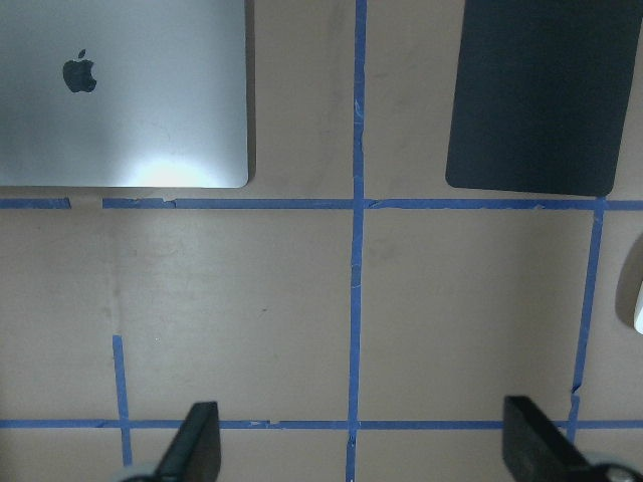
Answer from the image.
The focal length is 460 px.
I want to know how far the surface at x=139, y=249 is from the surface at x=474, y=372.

0.369 metres

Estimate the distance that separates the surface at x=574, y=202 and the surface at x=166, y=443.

0.496 metres

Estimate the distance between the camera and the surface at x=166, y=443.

0.506 metres

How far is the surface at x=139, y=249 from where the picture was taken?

0.464 metres

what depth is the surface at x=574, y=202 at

0.457 metres

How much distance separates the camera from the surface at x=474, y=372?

0.492 metres

